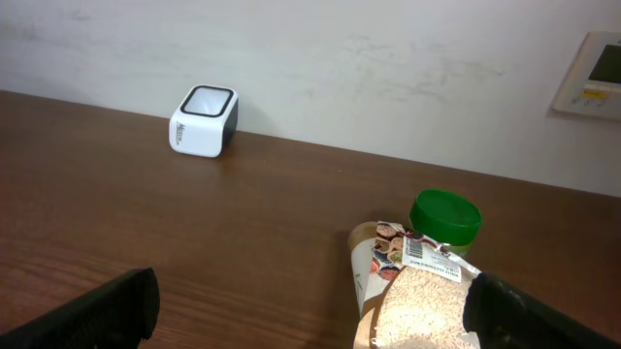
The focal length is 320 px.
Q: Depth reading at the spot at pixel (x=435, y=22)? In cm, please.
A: 50.6
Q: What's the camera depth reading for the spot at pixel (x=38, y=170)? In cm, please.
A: 43.7
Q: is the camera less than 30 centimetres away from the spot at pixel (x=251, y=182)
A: no
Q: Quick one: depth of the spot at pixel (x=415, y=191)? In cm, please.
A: 51.4
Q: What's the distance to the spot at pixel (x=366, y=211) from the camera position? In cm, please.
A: 44.6
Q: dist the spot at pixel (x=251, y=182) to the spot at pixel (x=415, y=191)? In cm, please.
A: 26.4
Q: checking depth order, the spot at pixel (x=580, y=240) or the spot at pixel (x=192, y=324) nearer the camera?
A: spot at pixel (x=192, y=324)
